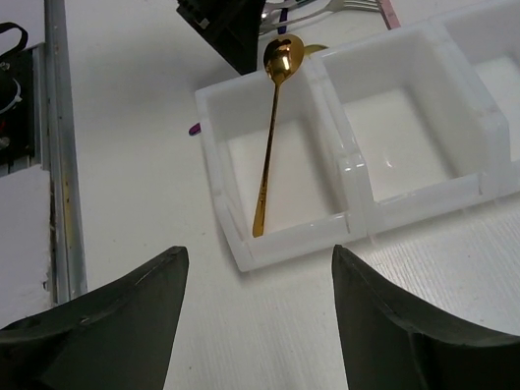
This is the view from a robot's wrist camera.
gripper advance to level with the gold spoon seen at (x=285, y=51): 280 millimetres
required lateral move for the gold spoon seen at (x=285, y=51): right
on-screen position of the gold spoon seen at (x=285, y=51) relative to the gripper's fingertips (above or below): above
